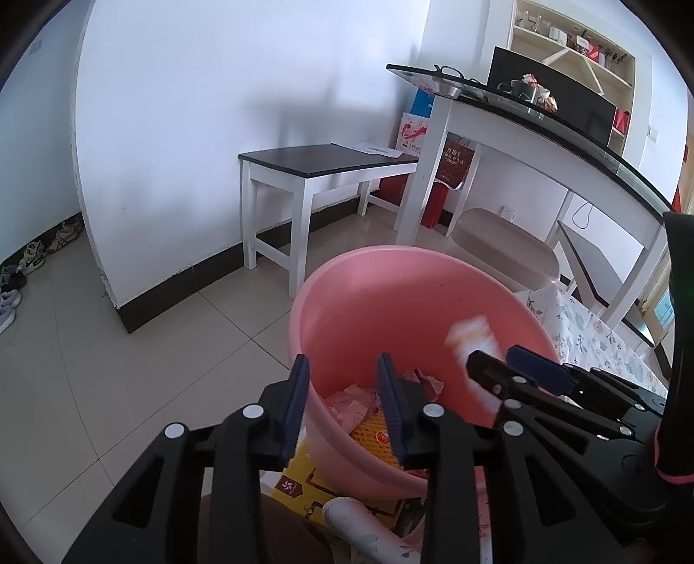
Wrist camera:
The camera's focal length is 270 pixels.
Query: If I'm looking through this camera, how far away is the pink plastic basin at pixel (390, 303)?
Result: ~10.8 inches
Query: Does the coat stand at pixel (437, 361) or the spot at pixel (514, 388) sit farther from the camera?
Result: can't see any coat stand
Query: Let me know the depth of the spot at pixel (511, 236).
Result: ~20.7 inches
